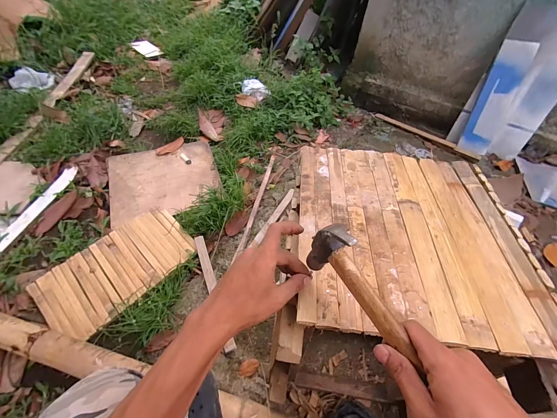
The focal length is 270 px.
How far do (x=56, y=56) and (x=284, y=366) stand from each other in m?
2.334

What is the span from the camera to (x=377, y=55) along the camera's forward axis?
1542 millimetres

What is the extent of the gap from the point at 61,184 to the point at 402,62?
1.794 m

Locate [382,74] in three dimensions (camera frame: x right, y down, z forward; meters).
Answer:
(0.614, -0.793, 1.584)

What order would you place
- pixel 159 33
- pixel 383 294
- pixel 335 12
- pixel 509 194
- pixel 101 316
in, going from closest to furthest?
1. pixel 383 294
2. pixel 101 316
3. pixel 509 194
4. pixel 335 12
5. pixel 159 33

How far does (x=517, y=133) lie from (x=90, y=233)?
1973mm

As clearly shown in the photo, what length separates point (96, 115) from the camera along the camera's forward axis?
135.9 cm

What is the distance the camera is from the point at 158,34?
2.109m

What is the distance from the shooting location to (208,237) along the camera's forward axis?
96.7cm

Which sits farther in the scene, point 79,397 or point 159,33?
point 159,33

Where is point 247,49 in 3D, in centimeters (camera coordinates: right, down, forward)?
(-23.1, -118.6, 200.4)

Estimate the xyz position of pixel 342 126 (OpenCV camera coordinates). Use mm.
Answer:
(366, -474, 1550)

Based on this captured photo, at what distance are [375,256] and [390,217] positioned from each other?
0.091 m

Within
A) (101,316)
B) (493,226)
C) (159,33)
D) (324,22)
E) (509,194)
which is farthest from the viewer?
(159,33)

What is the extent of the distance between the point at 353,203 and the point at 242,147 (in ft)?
3.090

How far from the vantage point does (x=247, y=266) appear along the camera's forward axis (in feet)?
0.990

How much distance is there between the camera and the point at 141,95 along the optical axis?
1.629m

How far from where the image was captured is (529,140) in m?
1.350

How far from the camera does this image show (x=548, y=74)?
120.8 centimetres

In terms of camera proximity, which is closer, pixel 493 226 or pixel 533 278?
pixel 533 278

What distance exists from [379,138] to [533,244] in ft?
2.613

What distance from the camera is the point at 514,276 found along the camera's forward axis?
0.390 meters

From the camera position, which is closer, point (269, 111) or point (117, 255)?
point (117, 255)
